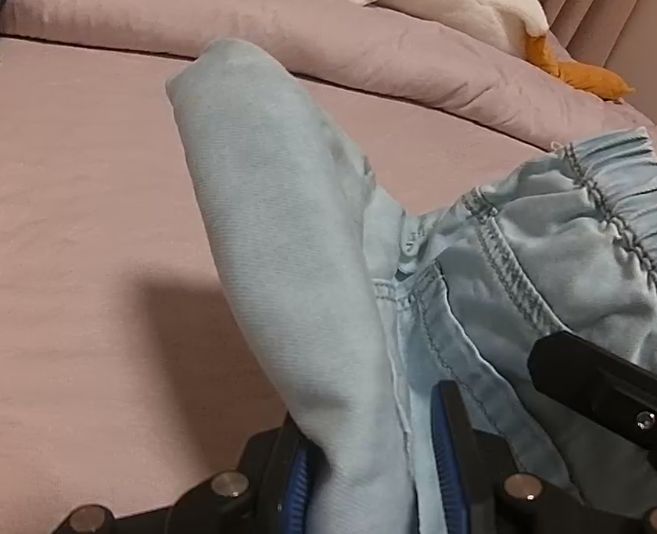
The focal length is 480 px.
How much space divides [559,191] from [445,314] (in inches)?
2.24

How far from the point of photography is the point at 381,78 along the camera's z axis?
50.6cm

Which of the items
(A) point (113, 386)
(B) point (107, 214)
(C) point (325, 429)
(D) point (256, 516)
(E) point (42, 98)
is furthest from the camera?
(E) point (42, 98)

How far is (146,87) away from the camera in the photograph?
1.258 feet

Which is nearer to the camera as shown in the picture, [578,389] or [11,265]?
[578,389]

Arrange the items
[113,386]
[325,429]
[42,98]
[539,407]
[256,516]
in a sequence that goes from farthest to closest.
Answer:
[42,98] → [113,386] → [539,407] → [325,429] → [256,516]

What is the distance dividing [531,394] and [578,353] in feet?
0.10

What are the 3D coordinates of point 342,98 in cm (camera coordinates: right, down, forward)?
(1.2, -17.9, 48.8)

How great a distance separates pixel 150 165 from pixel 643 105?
155.1 cm

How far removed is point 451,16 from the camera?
0.64 metres

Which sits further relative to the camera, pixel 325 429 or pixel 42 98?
pixel 42 98

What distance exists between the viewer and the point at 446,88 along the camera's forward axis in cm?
53.0

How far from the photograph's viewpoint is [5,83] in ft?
1.06

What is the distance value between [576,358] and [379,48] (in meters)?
0.47

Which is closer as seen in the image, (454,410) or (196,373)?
(454,410)

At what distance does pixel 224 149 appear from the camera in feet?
0.37

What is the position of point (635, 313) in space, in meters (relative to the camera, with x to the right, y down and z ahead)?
(0.088, 0.013, 0.118)

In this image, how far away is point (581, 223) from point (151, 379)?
180 millimetres

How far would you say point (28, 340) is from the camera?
186 millimetres

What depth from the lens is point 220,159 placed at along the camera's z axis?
0.366 feet

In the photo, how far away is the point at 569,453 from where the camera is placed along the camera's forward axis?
12.1 cm

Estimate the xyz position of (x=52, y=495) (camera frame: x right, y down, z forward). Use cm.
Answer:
(-10.6, 8.3, 14.4)

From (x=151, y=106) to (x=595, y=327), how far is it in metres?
0.36
